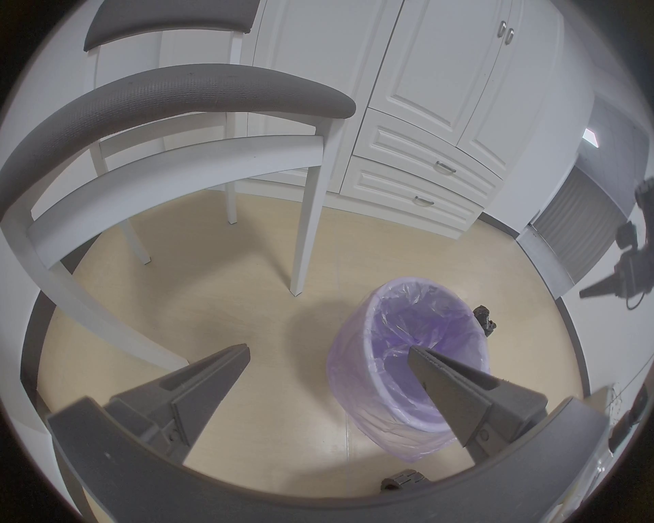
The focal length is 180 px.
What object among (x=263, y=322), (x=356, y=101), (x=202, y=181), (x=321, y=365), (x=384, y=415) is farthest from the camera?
(x=356, y=101)

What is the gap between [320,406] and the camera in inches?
12.25

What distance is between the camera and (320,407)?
310mm

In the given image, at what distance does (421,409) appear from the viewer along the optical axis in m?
0.151

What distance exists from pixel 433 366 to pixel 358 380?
15.1 centimetres

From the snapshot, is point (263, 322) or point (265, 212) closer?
point (263, 322)

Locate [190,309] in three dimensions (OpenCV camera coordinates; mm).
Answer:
(-346, 120, 372)

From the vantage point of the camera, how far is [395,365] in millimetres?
271

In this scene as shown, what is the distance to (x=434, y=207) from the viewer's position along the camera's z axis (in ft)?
2.517

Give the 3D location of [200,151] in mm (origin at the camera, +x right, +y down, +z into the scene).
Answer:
(-96, -85, 103)

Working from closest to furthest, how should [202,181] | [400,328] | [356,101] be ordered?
1. [202,181]
2. [400,328]
3. [356,101]

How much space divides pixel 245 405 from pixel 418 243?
2.912 ft

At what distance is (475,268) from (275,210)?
3.528ft

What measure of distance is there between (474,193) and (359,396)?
3.254 ft

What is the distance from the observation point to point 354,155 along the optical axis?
60.4 centimetres

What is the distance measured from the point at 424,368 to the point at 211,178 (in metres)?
0.200

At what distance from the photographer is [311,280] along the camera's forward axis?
522mm

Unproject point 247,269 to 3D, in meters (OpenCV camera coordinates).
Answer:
(-0.231, 0.020, 0.493)

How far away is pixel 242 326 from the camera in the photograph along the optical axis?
38.7 cm

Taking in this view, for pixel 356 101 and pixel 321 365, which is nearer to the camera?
pixel 321 365

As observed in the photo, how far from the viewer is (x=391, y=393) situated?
15.7cm

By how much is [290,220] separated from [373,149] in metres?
0.422

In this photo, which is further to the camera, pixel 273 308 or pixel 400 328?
pixel 273 308
